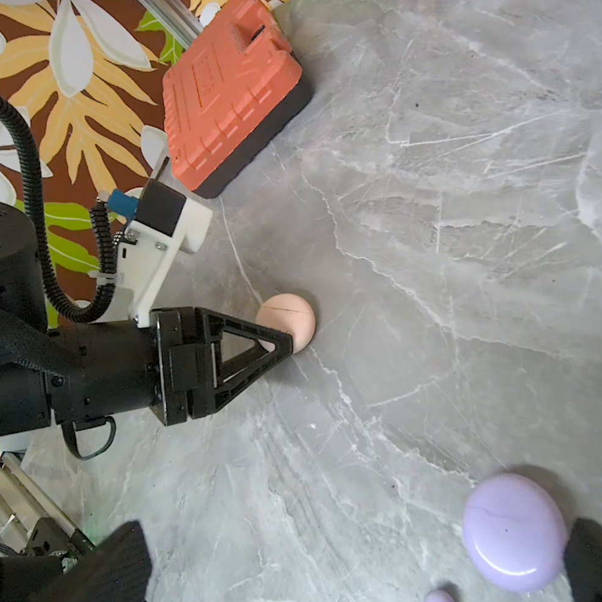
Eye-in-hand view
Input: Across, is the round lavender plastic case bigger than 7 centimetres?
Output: No
